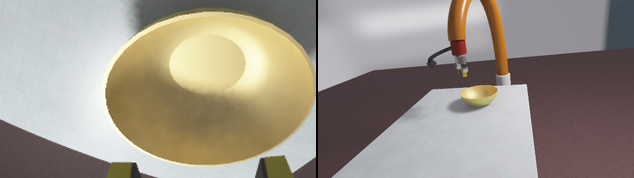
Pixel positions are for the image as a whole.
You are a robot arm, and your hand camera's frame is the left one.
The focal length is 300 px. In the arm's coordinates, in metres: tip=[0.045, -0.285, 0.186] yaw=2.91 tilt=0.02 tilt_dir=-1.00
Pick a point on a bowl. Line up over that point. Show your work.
Bowl: at (209, 87)
Going straight down, the gripper lands at: (195, 14)
Error right in the picture ≈ 0.011 m
Error up in the picture ≈ -0.092 m
Picture right, in the arm's axes = (cos(yaw), sin(yaw)) = (cos(2.91), sin(2.91)) = (-0.973, 0.230)
Picture up, in the arm's axes = (-sin(yaw), cos(yaw)) = (-0.230, -0.973)
Move = error right · picture right + error up · picture up = 0.011 · (-0.973, 0.230) + (-0.092) · (-0.230, -0.973) = (0.010, 0.092) m
Target = tip + move = (0.045, -0.285) + (0.010, 0.092) = (0.055, -0.193) m
Distance to move = √(0.010² + 0.092²) = 0.093 m
Lined up before moving (within 0.02 m)? 0.093 ≥ 0.02, so no
